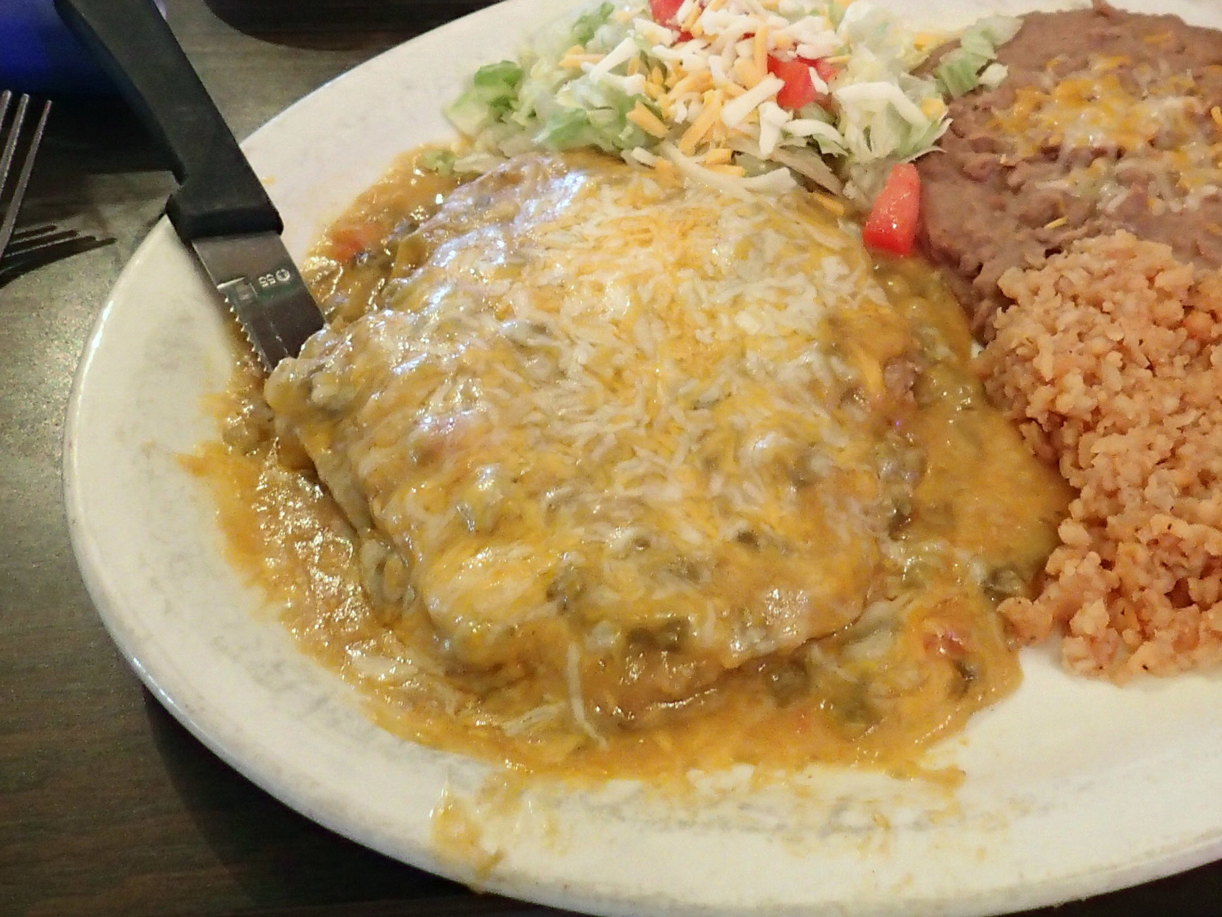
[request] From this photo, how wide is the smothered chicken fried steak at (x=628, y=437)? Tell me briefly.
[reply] Probably around 115 millimeters.
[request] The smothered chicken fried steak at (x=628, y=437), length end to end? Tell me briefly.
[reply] Around 166 millimeters, longest side.
